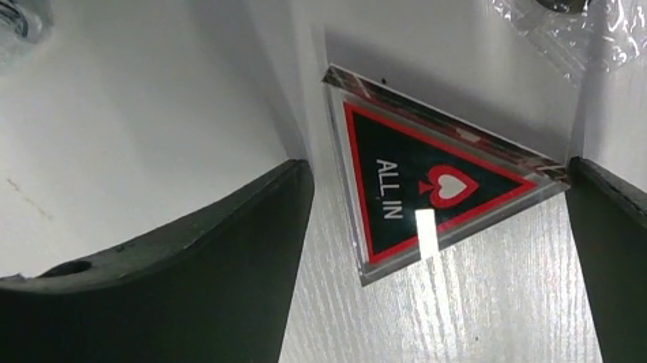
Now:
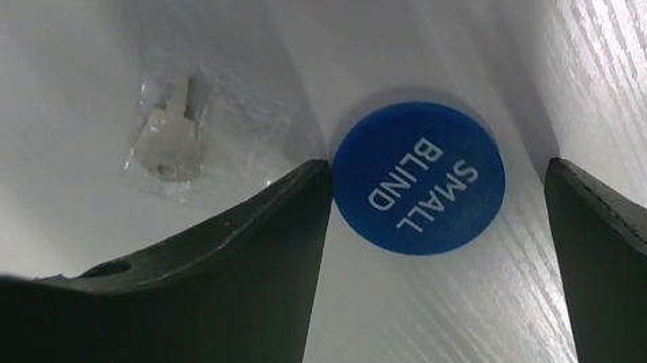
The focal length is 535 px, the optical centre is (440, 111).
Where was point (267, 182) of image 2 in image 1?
[639, 51]
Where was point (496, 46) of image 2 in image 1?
out of view
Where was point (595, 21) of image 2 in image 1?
out of view
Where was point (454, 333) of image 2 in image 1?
out of view
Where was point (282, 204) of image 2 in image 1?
on the gripper
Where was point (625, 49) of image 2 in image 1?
out of view
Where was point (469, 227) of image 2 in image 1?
out of view
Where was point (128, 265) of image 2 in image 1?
on the gripper
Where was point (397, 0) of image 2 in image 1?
out of view
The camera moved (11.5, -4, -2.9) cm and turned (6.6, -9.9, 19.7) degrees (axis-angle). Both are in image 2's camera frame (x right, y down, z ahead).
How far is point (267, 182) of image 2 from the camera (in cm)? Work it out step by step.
Match in image 1: (639, 51)
Lens distortion: small
Corrected for the turn = (639, 51) rotated by (-6.6, 9.9, -19.7) degrees = (723, 25)
Shift in x = 723 − 267 = 456 px
Pixels from centre = 723 − 440 = 283 px
Depth = (focal length × move right − pixels from centre × move ahead) ÷ shift = (535 × 11.5 − 283 × (-2.9)) ÷ 456 = (6152.5 − (-820.7)) ÷ 456 = 6973.2 ÷ 456 = 15.3 cm
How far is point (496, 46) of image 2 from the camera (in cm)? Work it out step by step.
Match in image 1: out of view, so can't triangulate
Depth by eye ≈ 13.5 cm
